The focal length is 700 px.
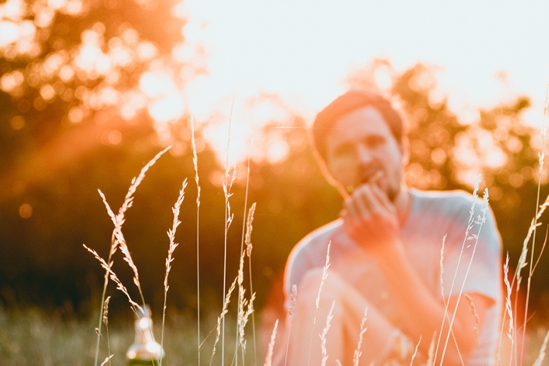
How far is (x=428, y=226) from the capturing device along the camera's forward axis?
9.46ft

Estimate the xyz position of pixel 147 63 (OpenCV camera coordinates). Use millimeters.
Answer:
(-2030, -1925, 11967)

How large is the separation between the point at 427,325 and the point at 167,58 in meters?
10.1

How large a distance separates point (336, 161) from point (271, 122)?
29.9 feet

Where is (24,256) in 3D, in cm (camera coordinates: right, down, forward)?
(-323, 99, 961)

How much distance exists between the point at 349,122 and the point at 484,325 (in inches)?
39.7

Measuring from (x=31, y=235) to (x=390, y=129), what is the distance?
24.9ft

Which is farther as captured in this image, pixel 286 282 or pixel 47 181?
pixel 47 181

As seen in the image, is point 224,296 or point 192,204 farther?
point 192,204

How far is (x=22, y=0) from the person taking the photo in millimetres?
11983

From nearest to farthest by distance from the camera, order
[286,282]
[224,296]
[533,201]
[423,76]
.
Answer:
[224,296] < [286,282] < [533,201] < [423,76]

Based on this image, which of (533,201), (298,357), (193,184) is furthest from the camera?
(533,201)

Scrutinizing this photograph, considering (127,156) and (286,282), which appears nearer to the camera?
(286,282)

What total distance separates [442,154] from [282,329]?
43.5ft

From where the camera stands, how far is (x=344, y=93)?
9.72 feet

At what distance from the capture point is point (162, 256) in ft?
30.3

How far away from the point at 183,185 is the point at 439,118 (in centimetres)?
1599

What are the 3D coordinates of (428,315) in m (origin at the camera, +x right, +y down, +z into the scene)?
(0.56, 0.48, 2.49)

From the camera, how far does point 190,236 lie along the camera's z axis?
10.0 m

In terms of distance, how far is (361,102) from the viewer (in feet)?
9.79

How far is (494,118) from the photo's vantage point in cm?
1603

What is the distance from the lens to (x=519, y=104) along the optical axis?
15.7 metres

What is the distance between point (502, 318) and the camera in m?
1.23
